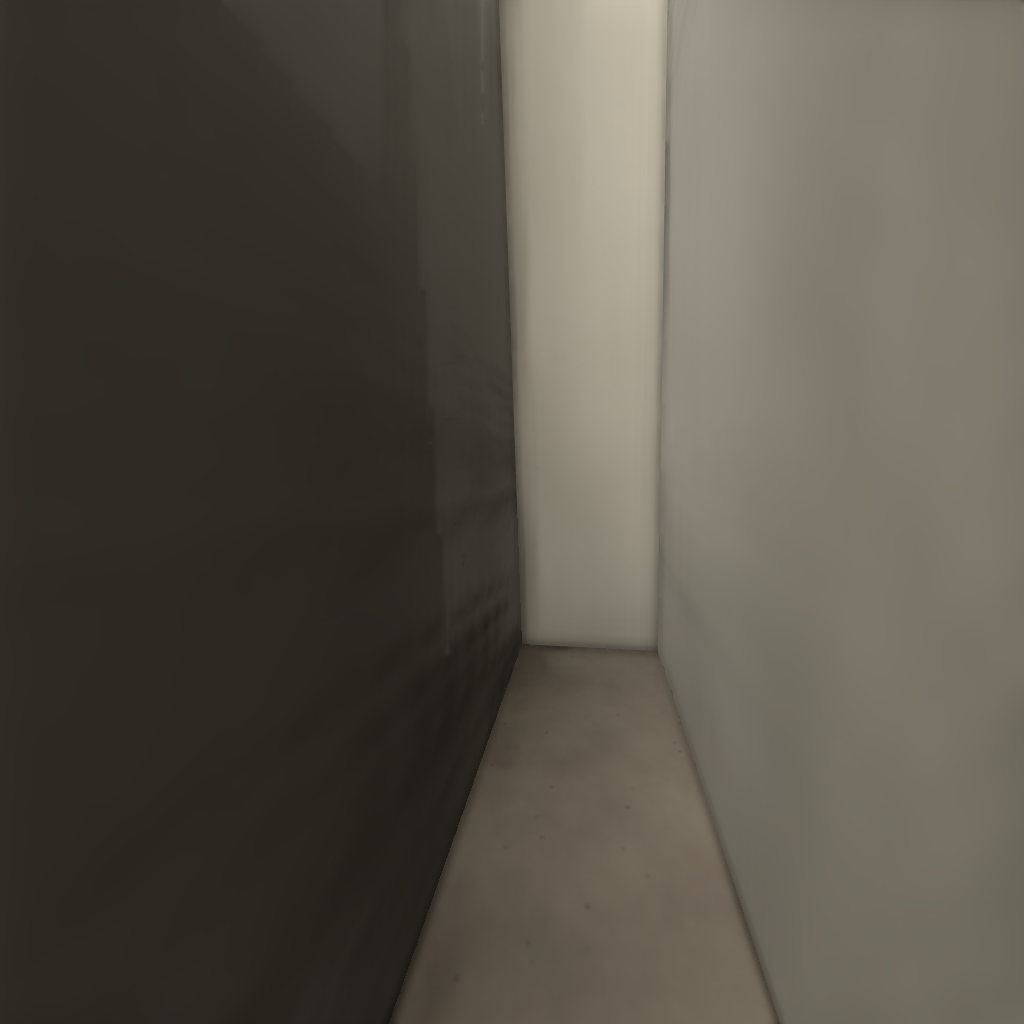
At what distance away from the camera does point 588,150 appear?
0.415 m

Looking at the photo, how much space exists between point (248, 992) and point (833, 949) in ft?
0.561

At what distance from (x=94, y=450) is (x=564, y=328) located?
0.436 meters

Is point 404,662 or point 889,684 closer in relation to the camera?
point 889,684

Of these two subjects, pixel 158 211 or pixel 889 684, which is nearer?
pixel 158 211

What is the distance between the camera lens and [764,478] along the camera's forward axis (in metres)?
0.179

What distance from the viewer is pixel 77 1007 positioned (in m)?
0.069

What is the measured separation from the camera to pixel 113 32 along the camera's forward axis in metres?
0.076

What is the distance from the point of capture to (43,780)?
65 millimetres

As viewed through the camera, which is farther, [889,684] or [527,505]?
[527,505]

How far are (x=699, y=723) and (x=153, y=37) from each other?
0.383 meters

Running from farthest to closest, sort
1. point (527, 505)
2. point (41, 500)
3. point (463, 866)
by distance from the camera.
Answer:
point (527, 505)
point (463, 866)
point (41, 500)

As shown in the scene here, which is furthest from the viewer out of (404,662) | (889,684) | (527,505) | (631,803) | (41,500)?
(527,505)

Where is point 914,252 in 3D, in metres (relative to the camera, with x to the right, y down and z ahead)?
(0.093, -0.060, 0.096)

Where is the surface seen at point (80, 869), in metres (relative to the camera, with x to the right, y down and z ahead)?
(-0.073, 0.061, 0.070)

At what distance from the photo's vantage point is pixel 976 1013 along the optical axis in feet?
0.268

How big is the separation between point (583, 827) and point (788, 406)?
267 mm

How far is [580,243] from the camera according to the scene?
16.90 inches

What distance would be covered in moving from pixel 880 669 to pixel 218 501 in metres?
0.171

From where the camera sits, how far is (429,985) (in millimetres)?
186

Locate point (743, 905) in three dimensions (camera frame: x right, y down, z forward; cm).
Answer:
(11.7, 20.0, 21.0)

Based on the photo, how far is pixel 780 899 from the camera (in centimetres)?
16.8

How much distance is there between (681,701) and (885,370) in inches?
12.61
